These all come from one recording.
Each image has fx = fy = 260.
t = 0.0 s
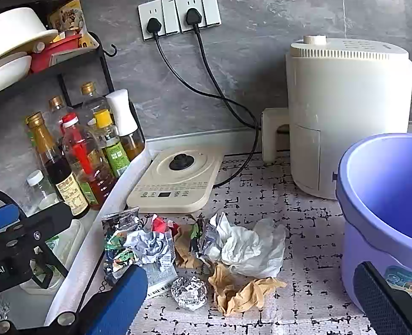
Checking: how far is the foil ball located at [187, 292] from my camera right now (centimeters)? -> 29.7 cm.
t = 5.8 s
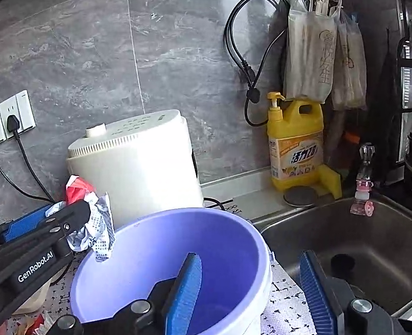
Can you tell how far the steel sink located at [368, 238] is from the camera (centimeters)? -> 52.3 cm.
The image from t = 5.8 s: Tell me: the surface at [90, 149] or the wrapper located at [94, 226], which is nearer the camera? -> The wrapper located at [94, 226].
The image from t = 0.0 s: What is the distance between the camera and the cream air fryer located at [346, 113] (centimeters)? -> 32.0 cm.
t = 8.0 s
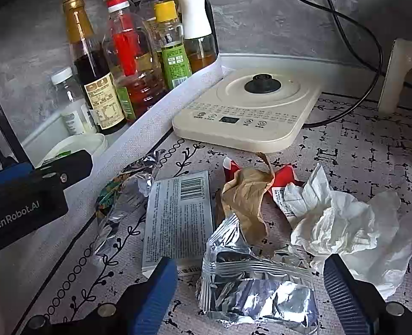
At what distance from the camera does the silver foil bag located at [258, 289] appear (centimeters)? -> 13.7 cm.
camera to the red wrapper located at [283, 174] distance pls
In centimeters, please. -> 23.5 cm.
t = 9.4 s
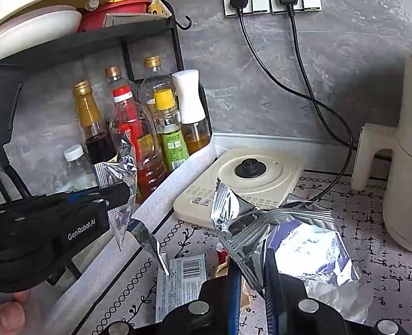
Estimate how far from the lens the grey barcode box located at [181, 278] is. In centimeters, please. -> 29.5 cm.
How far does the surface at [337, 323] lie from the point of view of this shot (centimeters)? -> 5.9 cm.
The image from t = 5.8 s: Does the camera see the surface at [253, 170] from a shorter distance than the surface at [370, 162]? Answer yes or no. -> No.
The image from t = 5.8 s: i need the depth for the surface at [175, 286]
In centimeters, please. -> 8.8 cm.
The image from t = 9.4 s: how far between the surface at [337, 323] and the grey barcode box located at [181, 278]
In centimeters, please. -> 26.1 cm.
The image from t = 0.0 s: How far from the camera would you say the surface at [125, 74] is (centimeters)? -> 59.9 cm.
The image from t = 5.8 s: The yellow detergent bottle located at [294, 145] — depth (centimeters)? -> 58.3 cm.
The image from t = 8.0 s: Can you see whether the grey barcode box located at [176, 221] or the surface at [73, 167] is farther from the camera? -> The grey barcode box located at [176, 221].
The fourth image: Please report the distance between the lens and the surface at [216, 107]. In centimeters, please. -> 56.1 cm.
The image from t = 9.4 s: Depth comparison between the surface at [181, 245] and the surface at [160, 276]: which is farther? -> The surface at [181, 245].
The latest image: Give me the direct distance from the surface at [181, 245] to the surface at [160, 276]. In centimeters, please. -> 8.0 cm.
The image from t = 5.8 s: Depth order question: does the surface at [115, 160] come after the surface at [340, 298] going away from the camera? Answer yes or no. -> Yes.
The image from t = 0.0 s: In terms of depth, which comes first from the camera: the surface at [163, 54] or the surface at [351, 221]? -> The surface at [351, 221].
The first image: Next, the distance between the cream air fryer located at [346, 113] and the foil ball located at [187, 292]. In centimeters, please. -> 31.8 cm.
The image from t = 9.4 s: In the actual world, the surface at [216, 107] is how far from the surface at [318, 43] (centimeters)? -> 25.5 cm.
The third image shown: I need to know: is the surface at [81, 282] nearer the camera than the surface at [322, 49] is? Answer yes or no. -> Yes.
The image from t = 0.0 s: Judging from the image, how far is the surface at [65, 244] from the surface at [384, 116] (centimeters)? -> 60.2 cm.
